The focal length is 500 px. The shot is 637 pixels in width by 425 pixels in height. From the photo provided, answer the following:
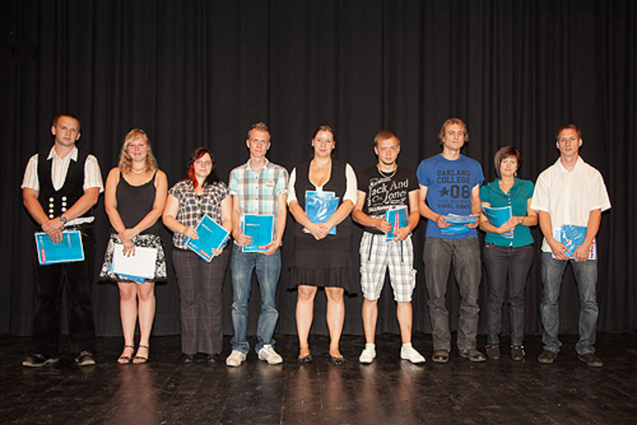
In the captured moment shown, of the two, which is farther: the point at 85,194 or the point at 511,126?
the point at 511,126

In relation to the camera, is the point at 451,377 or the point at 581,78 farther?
the point at 581,78

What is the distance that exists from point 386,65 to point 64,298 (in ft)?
12.8

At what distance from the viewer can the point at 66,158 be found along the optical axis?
388 centimetres

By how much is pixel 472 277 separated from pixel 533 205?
78 cm

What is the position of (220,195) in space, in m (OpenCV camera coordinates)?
(-0.77, -0.13, 3.90)

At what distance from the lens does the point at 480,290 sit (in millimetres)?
4953

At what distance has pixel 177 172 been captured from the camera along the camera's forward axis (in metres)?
4.93

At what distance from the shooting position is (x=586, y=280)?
388 cm

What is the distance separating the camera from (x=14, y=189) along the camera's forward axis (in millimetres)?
4961

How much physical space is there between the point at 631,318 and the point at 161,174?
472 centimetres

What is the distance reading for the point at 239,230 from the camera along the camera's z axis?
3.82m

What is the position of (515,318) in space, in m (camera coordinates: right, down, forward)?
(1.61, 0.87, 4.07)

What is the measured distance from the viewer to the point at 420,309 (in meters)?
4.92

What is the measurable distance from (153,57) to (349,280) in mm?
3027

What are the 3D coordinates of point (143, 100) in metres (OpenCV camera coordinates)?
(-1.75, -1.12, 4.96)

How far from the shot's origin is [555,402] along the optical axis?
298 centimetres

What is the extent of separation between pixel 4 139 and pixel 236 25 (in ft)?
8.50

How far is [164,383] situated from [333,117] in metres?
2.91

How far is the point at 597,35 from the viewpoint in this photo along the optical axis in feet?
16.7

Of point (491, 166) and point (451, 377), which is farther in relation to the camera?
point (491, 166)
